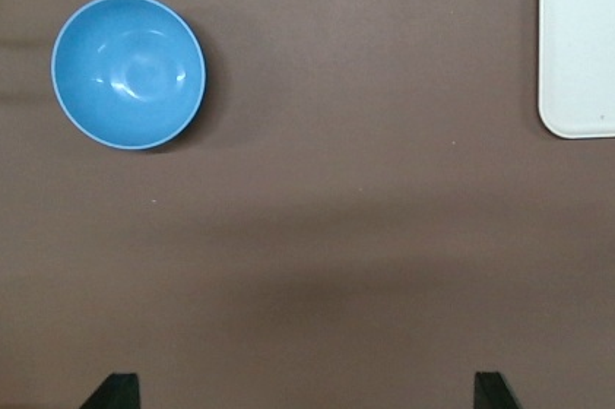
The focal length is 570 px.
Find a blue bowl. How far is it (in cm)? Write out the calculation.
Pixel: (127, 60)
Endpoints: (51, 71), (205, 71)
Span in pixels = 205 - 51 = 154 px
Actual span ≈ 13.1 cm
Distance from the camera = focal length * actual span / span in pixels = 570 * 13.1 / 154 = 48.5 cm
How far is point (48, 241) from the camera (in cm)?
56.3
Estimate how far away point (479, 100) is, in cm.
55.0
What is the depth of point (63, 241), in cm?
56.3
